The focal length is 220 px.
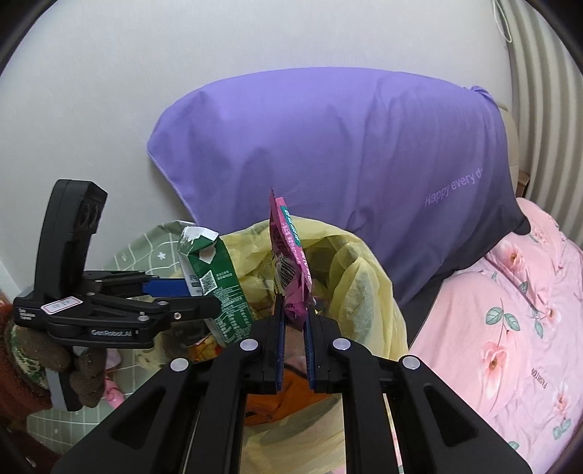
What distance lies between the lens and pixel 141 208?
35.8 centimetres

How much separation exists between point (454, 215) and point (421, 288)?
0.19 meters

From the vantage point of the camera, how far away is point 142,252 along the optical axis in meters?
0.36

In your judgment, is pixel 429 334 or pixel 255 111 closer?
pixel 255 111

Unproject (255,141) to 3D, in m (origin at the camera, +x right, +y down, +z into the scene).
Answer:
(-0.047, -0.136, 0.271)

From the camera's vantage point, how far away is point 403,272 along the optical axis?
43.0cm

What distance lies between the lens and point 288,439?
0.307ft

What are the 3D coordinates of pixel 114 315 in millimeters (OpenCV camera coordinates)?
(-106, 42, 99)

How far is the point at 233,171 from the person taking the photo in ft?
0.91

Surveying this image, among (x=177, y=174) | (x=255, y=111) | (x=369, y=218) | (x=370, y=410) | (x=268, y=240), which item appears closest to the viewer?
(x=370, y=410)

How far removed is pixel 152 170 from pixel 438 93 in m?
0.65

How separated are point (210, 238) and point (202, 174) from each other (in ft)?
0.57

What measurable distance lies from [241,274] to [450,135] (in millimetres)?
519

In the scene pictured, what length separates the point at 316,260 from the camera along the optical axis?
0.663 ft

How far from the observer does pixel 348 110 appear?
0.939ft

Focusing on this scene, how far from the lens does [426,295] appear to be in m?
0.45

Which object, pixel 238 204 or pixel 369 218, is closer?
pixel 238 204

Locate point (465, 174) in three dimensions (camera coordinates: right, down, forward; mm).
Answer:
(442, -179, 429)

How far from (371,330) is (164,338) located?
0.649 feet

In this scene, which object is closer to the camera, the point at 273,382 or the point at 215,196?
the point at 273,382

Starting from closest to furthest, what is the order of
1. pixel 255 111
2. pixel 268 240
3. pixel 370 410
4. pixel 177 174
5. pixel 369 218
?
pixel 370 410 < pixel 268 240 < pixel 255 111 < pixel 177 174 < pixel 369 218

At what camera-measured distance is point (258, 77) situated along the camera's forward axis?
0.942 feet

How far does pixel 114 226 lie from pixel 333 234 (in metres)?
0.42
